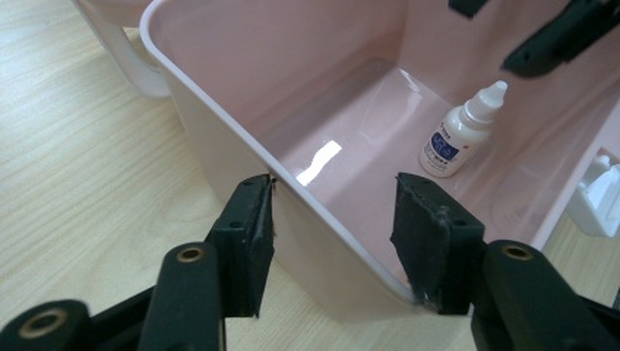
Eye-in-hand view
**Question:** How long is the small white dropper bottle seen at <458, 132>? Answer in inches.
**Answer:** 3.2

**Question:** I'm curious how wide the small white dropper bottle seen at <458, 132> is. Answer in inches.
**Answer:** 1.2

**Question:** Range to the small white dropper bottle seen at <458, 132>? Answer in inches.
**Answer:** 8.3

